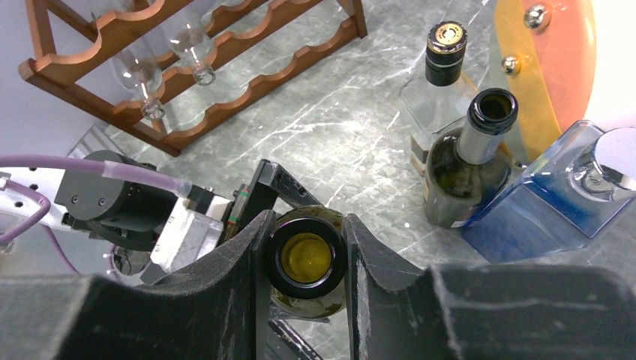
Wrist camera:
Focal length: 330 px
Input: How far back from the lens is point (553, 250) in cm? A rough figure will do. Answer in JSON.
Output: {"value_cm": 24}
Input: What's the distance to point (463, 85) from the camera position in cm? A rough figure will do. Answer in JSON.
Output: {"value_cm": 29}
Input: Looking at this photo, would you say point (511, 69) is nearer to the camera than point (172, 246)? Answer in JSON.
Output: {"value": false}
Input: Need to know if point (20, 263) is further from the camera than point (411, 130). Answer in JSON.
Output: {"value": true}
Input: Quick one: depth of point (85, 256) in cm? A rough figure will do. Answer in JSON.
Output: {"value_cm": 61}
